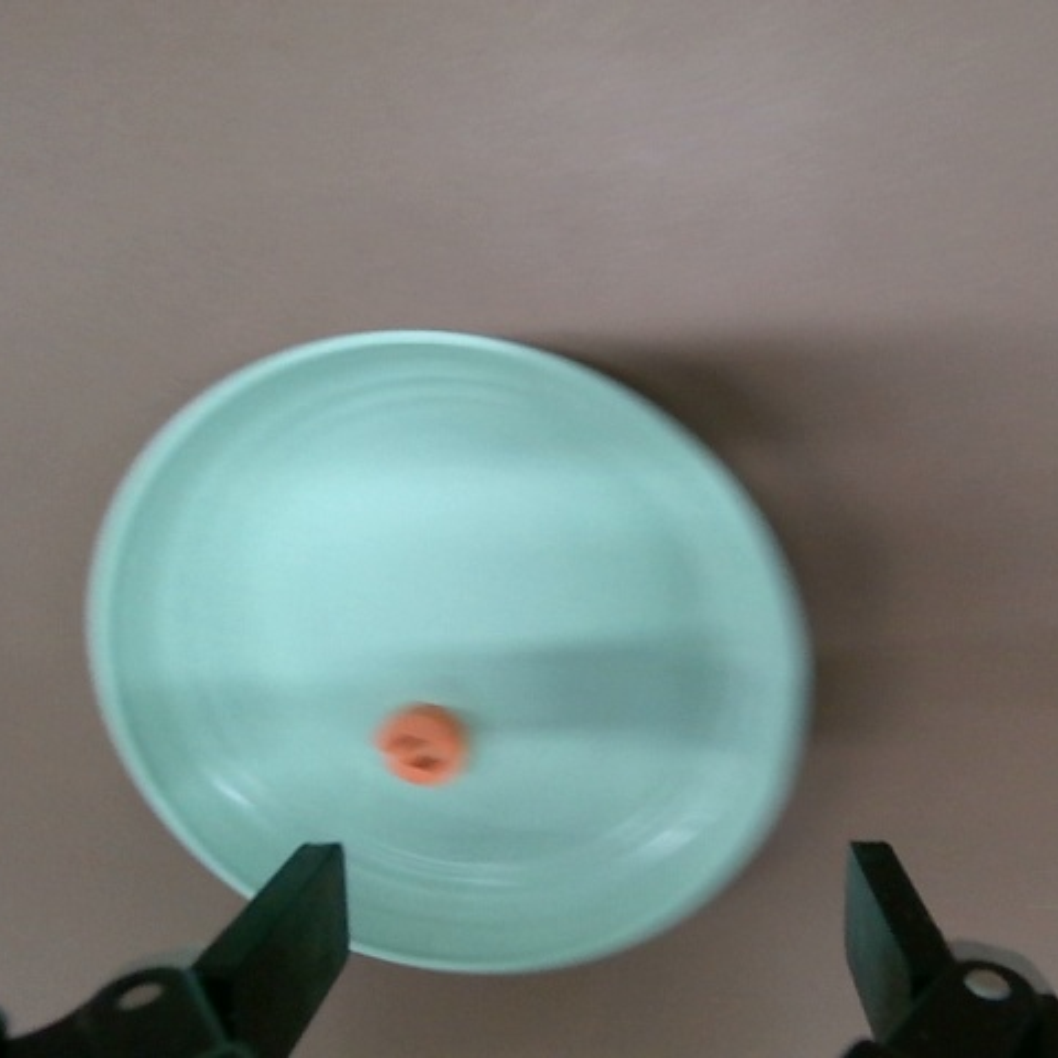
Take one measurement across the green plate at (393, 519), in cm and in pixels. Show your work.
True size ≈ 20.0 cm
Edge pixels: (124, 485), (776, 811)
Size in the image = √((776 - 124)² + (811 - 485)²) = 729 px
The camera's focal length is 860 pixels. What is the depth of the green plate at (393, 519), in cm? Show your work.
Depth = focal length · true size / size in the image = 860 · 20.0 / 729 = 23.6 cm
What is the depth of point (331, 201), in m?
0.224
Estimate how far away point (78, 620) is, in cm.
26.7
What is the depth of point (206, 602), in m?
0.255
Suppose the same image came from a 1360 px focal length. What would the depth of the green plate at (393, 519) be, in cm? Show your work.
Depth = focal length · true size / size in the image = 1360 · 20.0 / 729 = 37.3 cm
